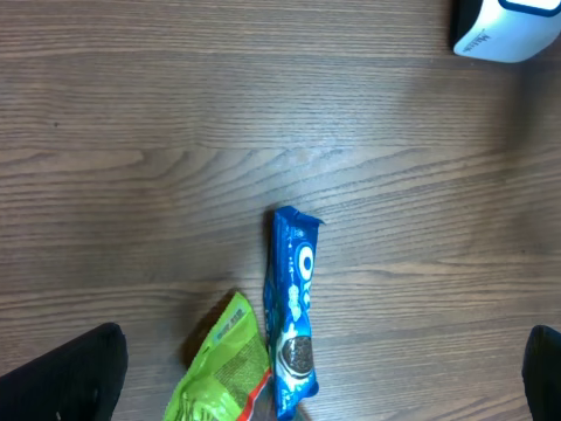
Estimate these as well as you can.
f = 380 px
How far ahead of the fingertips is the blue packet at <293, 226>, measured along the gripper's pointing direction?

220mm.

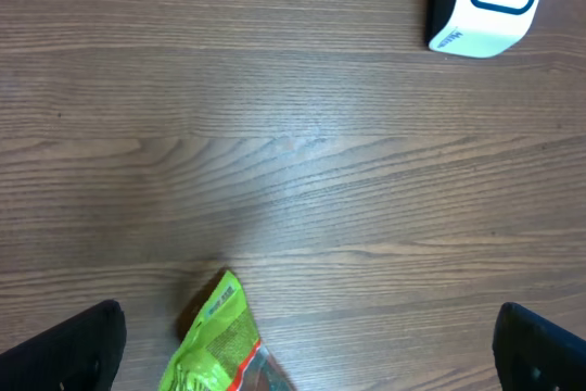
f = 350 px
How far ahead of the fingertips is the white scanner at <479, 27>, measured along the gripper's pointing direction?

314mm.

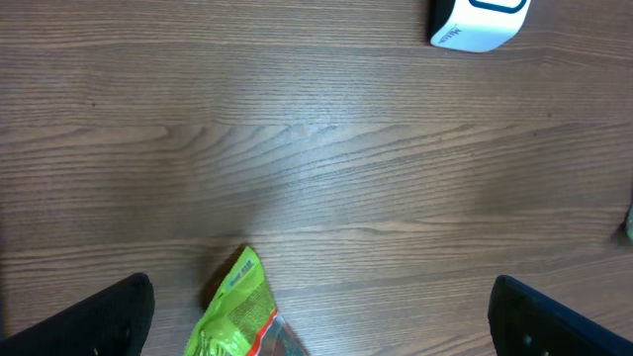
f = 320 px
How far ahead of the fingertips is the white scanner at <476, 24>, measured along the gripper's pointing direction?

314mm.

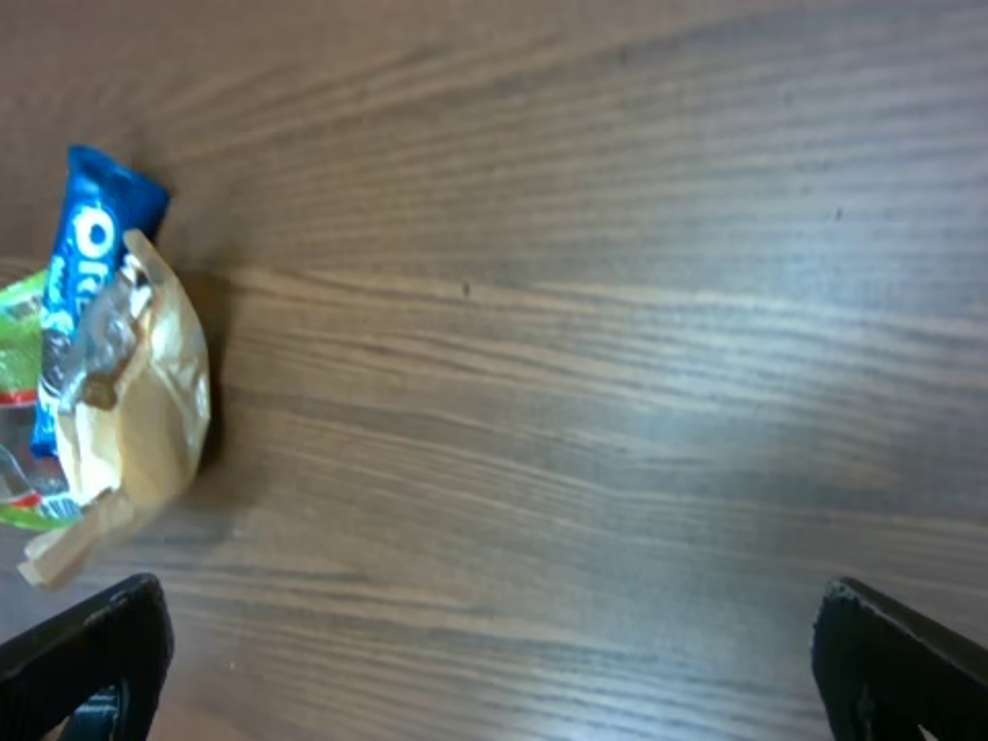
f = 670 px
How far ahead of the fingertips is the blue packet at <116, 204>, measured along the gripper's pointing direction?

340mm.

